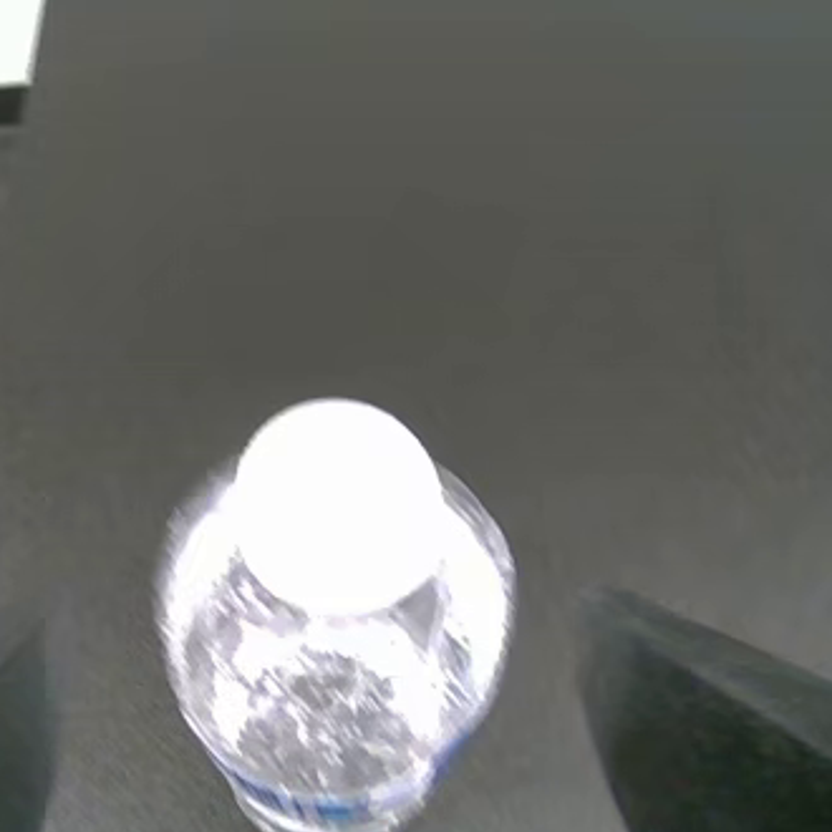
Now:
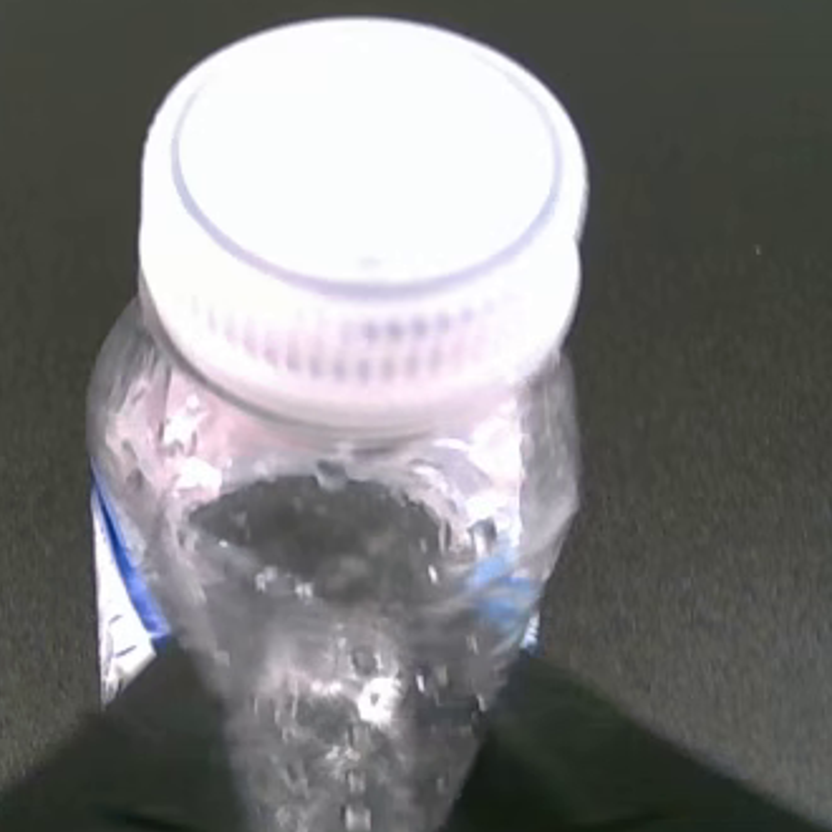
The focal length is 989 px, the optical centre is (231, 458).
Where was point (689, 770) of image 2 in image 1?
on the gripper
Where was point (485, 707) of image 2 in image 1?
on the gripper
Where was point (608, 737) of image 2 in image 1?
on the gripper
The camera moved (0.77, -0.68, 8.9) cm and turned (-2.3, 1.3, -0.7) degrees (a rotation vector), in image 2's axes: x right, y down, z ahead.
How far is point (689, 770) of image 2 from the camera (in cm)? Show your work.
Same point in image 1: it moves with the camera, so can't triangulate
Depth by eye ≈ 6.5 cm
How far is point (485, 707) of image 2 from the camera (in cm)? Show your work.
Same point in image 1: it moves with the camera, so can't triangulate
Depth by eye ≈ 7.6 cm
